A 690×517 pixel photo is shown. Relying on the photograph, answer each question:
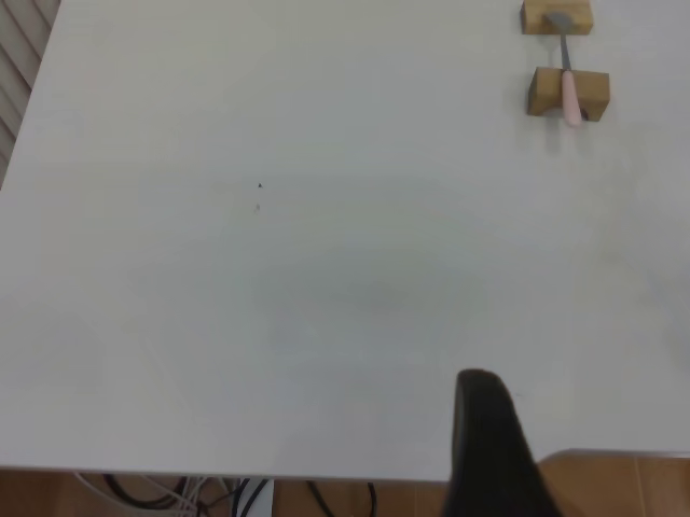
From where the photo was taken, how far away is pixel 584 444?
45.6 centimetres

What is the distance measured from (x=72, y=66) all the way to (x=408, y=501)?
0.994 m

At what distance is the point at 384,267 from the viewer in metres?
0.520

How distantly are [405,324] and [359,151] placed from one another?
0.538 feet

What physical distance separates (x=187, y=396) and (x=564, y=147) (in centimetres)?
36.8

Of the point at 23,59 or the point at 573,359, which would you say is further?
the point at 23,59

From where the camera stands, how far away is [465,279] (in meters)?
0.513

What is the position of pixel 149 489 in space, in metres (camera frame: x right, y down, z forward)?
(-0.416, 0.458, 1.366)

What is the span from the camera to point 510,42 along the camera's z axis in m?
0.617

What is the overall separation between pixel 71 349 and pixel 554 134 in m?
0.428

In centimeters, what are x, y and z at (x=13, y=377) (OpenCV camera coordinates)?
(-25.0, 8.2, 49.2)

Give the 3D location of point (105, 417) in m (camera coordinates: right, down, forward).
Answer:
(-0.177, 0.108, 0.477)

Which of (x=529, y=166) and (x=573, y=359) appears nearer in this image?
(x=573, y=359)

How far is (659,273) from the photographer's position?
0.510m

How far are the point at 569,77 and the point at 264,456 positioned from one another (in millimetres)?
387

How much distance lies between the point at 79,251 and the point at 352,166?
233 millimetres

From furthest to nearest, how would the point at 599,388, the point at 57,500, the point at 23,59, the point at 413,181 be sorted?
1. the point at 57,500
2. the point at 23,59
3. the point at 413,181
4. the point at 599,388

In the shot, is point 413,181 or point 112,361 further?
point 413,181

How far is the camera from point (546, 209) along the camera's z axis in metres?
0.538

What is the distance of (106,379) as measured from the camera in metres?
0.488

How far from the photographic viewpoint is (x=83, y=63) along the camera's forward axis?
62.3cm

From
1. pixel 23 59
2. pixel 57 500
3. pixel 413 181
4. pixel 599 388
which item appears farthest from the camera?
pixel 57 500

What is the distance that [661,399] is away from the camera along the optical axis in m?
0.468
